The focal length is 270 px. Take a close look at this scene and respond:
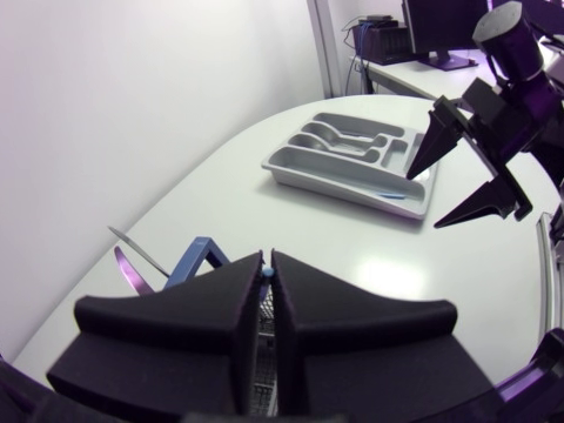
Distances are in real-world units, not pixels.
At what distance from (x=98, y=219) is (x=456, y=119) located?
0.71 metres

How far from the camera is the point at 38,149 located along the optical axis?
36.4 cm

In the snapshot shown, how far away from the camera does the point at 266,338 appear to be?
0.26m

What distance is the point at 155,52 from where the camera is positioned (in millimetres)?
534

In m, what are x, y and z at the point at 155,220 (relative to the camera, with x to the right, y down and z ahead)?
(-0.312, 0.026, 0.609)

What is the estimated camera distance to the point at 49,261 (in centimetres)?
43.3

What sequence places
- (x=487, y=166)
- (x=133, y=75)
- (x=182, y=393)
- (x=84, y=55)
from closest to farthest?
1. (x=182, y=393)
2. (x=487, y=166)
3. (x=84, y=55)
4. (x=133, y=75)

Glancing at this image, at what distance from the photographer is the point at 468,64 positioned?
1.02m

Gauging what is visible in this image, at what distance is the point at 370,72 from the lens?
1.21 m

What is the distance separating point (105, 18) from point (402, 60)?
4.384 ft

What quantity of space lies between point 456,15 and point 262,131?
1143 millimetres

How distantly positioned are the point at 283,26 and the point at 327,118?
1.808 ft

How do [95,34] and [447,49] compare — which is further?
[447,49]

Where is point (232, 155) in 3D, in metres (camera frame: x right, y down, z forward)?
(-0.145, -0.162, 0.753)

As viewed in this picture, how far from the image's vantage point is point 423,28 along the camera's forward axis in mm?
856

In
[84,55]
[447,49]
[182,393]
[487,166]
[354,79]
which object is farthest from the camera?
[354,79]

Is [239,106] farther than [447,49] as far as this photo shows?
No

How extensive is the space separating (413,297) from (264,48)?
94.0 centimetres

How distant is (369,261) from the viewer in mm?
418

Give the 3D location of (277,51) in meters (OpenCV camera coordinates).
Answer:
(-0.009, -0.644, 0.935)

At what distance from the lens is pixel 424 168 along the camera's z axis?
27.0 cm

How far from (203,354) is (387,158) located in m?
0.58
